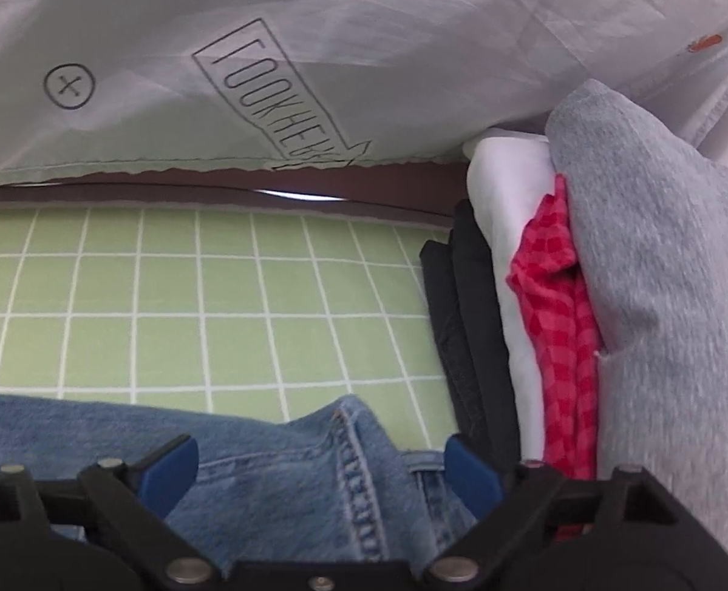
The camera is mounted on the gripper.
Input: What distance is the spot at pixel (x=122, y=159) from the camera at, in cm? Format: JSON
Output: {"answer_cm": 21.7}
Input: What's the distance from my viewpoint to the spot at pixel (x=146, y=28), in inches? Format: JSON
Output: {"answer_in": 6.4}
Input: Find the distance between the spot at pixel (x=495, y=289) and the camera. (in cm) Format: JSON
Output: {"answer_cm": 26.9}
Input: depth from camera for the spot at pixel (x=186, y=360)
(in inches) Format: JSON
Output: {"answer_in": 8.5}
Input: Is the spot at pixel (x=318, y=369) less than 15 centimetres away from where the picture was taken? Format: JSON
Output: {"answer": false}
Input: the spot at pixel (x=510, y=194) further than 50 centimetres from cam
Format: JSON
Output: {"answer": false}
